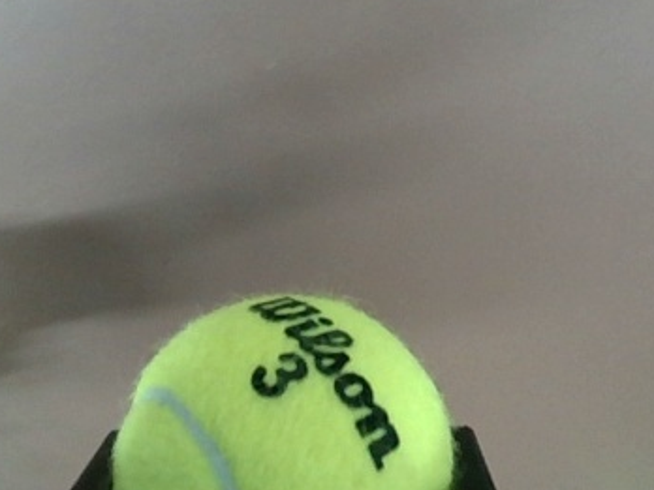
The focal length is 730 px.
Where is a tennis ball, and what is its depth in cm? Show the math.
Position in the image: (286, 451)
Opposite edges: (113, 468), (451, 468)
Size in the image = 451 - 113 = 338 px
Physical size ~ 5.9 cm
Depth = focal length * physical size / size in the image = 730 * 5.9 / 338 = 12.7 cm
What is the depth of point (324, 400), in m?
0.12
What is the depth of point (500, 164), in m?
0.40
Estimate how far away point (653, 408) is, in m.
0.47
